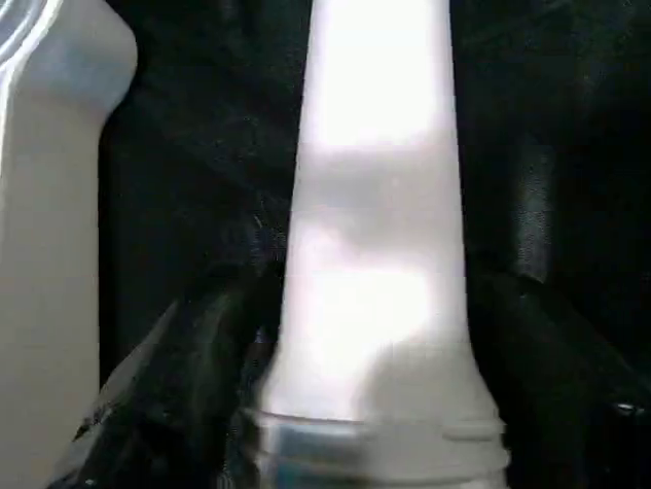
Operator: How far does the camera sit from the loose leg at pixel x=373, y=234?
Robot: 0.082 m
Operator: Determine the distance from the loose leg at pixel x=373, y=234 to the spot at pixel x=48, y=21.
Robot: 0.141 m
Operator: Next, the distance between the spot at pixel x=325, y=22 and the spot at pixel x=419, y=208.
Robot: 0.054 m
